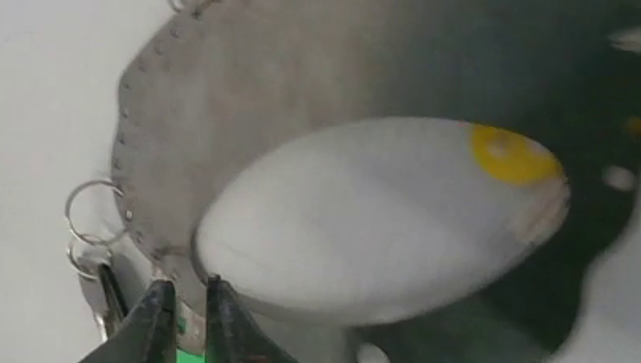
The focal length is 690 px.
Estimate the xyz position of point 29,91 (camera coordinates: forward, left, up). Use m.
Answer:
(0.257, 0.114, 0.036)

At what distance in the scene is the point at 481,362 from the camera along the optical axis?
0.172 metres

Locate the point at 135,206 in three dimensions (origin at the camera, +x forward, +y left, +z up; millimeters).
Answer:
(234, 65, -9)

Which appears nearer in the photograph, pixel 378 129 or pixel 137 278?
pixel 378 129

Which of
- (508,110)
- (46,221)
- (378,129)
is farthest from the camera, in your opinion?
(46,221)

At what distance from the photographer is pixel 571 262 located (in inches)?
6.19

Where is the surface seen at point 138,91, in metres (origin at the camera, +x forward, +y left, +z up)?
(0.224, 0.061, 0.030)

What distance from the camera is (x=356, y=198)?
18.8 centimetres

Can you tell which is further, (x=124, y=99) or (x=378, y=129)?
(x=124, y=99)

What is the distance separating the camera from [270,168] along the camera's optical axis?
20.1 centimetres

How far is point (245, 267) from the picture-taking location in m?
0.211

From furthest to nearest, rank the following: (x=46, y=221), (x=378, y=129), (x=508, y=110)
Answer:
(x=46, y=221), (x=378, y=129), (x=508, y=110)

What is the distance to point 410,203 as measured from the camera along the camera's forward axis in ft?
0.591

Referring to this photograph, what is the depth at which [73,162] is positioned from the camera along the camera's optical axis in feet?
0.814

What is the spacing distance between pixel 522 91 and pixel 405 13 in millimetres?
34

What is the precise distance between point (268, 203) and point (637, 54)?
100 millimetres

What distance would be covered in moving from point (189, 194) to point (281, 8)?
6.6cm

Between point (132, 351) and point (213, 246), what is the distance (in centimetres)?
12.3

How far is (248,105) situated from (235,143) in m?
0.012

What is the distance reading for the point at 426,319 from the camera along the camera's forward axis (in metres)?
0.177

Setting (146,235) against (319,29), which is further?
(146,235)

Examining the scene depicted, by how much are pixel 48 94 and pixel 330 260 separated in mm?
132

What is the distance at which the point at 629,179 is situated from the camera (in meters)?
0.150
